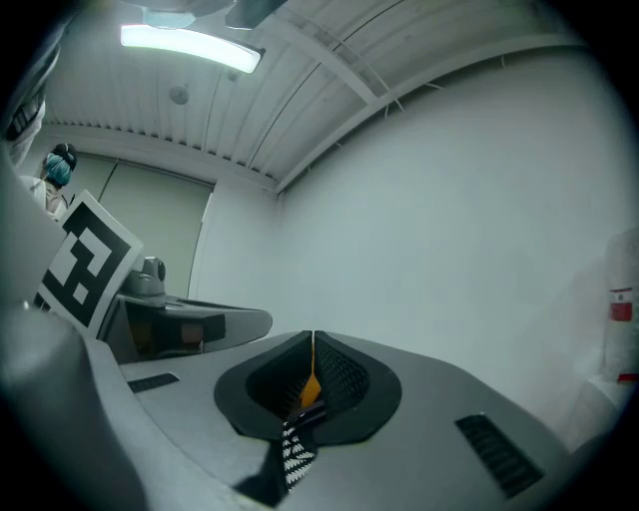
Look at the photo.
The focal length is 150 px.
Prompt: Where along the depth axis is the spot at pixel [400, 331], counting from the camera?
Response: 0.72 metres or so.

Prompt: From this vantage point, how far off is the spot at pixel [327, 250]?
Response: That's 1.34 metres.

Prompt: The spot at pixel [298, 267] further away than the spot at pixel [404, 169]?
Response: Yes.

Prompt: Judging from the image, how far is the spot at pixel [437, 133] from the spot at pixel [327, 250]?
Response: The distance is about 1.25 metres.

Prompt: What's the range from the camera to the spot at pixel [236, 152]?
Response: I'd estimate 1.77 metres.

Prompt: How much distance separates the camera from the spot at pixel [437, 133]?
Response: 0.70 metres from the camera.

